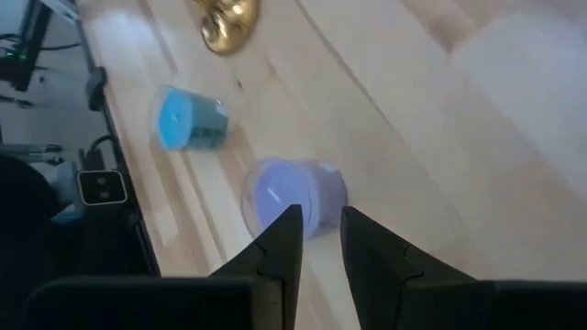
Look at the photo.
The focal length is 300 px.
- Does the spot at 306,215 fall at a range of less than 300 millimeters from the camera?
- Yes.
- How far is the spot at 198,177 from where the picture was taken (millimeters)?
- 276 millimeters.
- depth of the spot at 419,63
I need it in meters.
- 0.162 meters.
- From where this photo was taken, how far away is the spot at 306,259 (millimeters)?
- 202 millimeters.
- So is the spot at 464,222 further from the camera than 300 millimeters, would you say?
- No.
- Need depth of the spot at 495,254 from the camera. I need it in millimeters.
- 139 millimeters.
